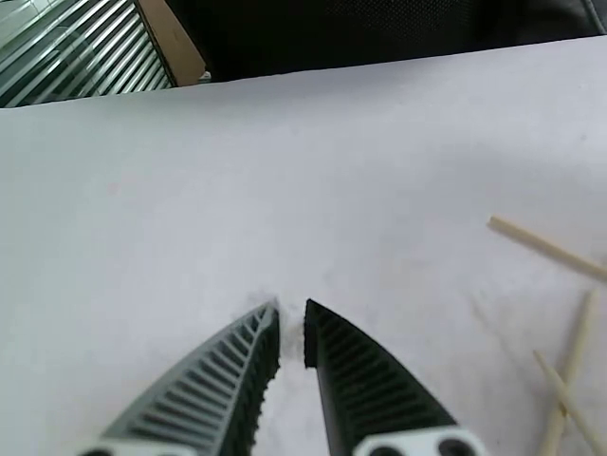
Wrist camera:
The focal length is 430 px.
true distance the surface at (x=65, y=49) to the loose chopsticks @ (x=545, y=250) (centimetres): 86
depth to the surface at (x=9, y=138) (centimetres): 45
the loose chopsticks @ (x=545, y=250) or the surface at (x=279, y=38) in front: loose chopsticks @ (x=545, y=250)
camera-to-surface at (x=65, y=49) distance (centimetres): 79
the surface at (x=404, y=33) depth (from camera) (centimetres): 49
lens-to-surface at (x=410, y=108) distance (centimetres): 36
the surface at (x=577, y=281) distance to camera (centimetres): 22
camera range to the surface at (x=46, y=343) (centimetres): 25
